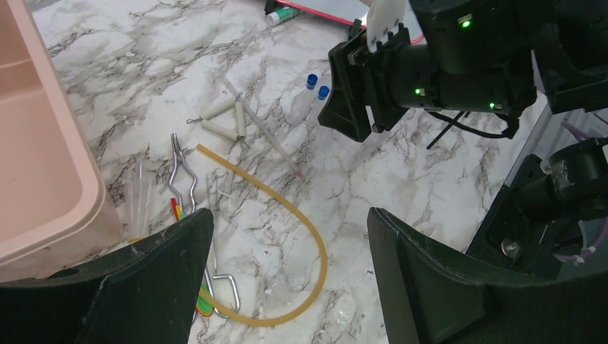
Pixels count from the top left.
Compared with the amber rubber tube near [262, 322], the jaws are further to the right in the image.
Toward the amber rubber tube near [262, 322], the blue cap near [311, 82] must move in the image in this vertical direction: down.
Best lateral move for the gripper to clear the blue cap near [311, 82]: left.
